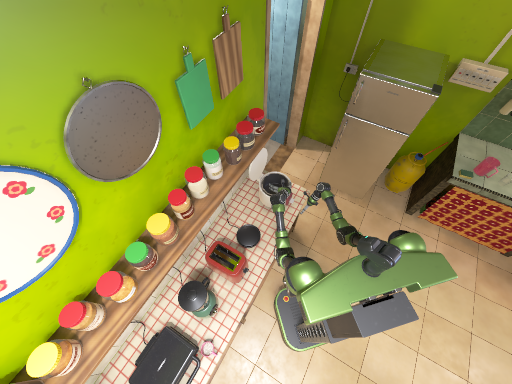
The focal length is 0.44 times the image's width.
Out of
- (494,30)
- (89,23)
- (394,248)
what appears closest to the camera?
(89,23)

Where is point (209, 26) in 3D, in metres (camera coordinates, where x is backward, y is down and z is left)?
(-0.918, -0.649, 0.182)

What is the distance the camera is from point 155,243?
107.8 cm

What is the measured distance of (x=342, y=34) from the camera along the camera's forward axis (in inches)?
87.17

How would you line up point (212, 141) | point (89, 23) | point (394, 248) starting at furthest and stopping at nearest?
point (212, 141) → point (394, 248) → point (89, 23)

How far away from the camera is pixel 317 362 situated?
1.988 m

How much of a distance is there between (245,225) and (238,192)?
31.5cm

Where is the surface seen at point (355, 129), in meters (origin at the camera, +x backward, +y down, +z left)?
(-2.119, -0.565, -0.900)

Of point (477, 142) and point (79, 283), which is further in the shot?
point (477, 142)

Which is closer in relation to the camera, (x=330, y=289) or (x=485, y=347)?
(x=330, y=289)

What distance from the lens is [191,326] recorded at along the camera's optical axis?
4.721 feet

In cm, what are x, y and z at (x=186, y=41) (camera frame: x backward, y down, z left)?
(-85.1, -54.7, 25.3)

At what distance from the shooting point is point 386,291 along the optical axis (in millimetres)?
794

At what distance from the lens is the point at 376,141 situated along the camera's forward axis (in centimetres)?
210.1

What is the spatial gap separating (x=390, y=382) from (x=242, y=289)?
5.063ft

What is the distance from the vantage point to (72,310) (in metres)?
0.806

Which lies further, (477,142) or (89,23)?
(477,142)

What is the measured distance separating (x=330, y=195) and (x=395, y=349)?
63.75 inches

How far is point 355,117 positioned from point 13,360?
7.947ft

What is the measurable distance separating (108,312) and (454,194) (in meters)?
2.762

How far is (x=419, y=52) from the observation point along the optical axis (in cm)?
189.2

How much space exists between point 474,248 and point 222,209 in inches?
107.33

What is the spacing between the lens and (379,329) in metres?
0.794
